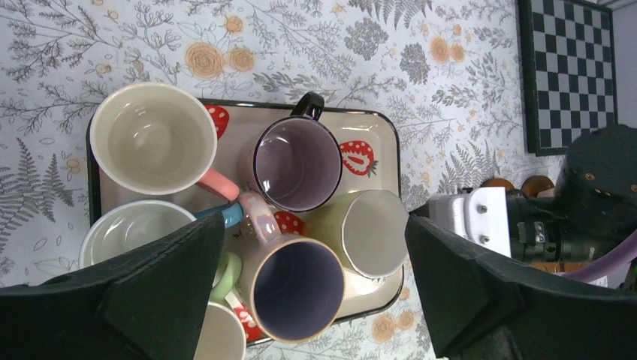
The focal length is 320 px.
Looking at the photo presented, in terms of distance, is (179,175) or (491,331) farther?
(179,175)

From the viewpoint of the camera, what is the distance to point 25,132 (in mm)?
281

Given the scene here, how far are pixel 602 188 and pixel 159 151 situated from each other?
0.355 meters

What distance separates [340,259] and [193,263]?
0.676 ft

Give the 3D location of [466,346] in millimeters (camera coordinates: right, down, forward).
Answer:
(42, 47, 92)

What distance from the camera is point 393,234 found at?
12.67 inches

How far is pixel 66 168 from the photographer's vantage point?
0.961 ft

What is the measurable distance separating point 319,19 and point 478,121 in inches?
12.55

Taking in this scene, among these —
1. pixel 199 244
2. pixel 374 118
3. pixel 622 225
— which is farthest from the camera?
pixel 374 118

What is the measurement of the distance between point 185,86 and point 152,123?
0.181 feet

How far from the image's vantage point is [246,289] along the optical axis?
10.19 inches

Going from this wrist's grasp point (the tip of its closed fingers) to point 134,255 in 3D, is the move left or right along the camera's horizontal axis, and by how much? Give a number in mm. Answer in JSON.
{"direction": "left", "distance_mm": 51}

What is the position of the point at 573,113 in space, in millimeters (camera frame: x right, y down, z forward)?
(509, -140, 642)

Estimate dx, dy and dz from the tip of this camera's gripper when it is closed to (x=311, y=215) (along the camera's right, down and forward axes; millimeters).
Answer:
(-8, 18, 223)

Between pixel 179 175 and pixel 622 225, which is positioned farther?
pixel 179 175

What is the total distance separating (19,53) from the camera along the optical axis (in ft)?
0.917

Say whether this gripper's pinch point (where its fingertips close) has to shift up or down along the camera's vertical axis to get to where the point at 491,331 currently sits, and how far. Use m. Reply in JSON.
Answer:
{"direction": "down", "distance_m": 0.018}

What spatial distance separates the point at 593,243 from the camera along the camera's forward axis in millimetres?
237

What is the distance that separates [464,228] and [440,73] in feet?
1.216

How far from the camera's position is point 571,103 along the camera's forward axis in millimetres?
638

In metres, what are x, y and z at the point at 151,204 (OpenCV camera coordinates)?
(-0.121, 0.015, 0.231)

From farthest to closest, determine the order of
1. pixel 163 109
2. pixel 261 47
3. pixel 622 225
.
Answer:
pixel 261 47 > pixel 163 109 > pixel 622 225

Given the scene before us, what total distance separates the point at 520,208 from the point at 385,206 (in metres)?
0.115

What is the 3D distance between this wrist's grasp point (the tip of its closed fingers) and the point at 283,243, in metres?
0.115

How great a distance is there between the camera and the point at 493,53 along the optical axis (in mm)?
564

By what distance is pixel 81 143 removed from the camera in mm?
298

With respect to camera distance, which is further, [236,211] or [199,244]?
[236,211]
